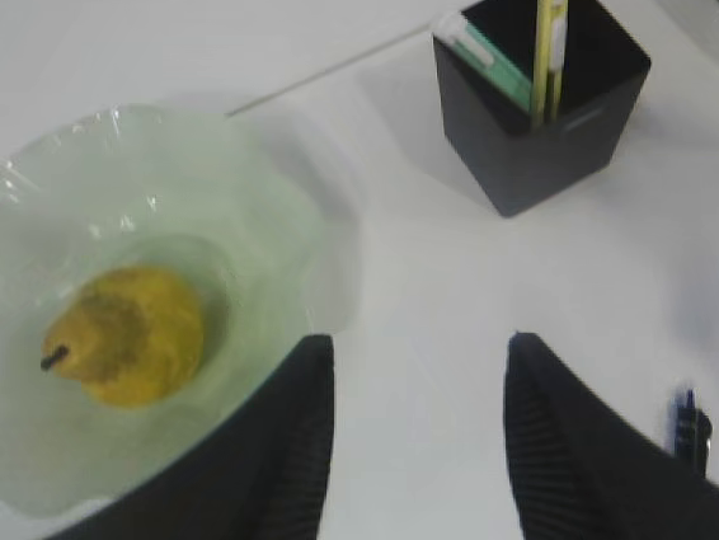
Input: How far is the pen located at (452, 28) from where the fingertips are? In inches, please. No need to be exact. Return JSON.
Output: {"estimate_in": 8}
